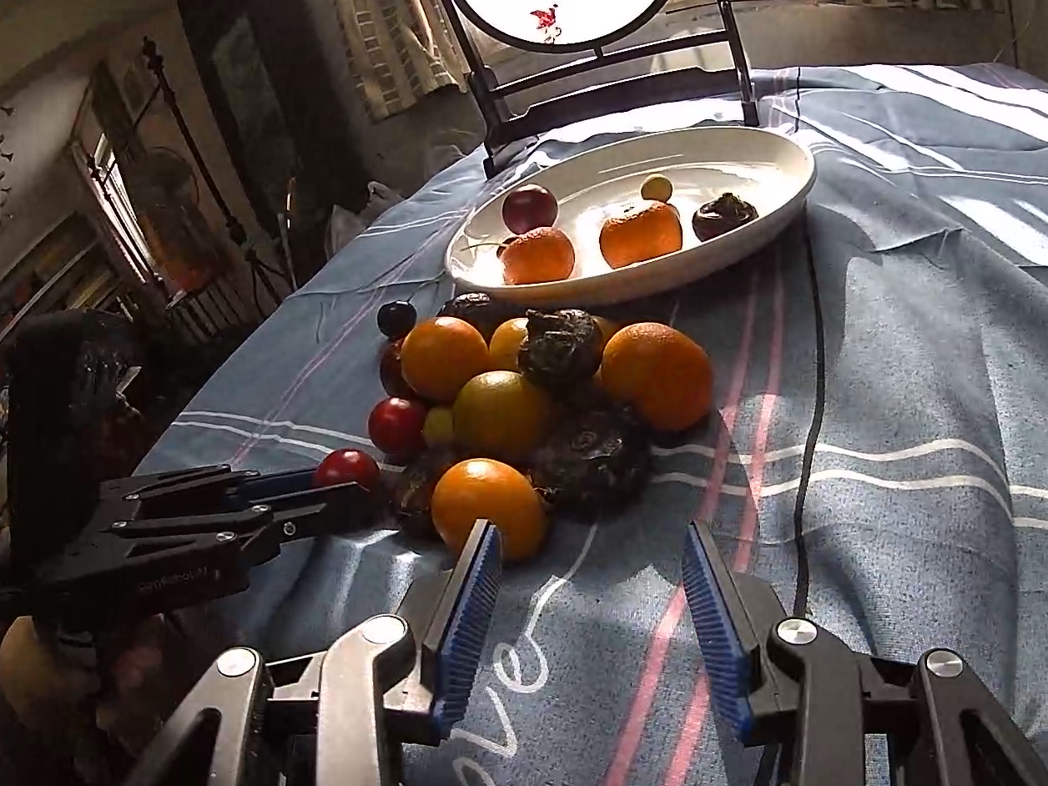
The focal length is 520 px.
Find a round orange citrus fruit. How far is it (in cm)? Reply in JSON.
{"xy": [444, 353], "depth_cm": 20.7}
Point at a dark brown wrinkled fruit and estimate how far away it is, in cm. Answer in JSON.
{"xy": [717, 218], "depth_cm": 26.1}
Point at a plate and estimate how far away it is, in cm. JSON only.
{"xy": [758, 164], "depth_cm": 33.2}
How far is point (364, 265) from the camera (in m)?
0.493
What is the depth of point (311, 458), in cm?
26.4
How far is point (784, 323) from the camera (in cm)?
22.4
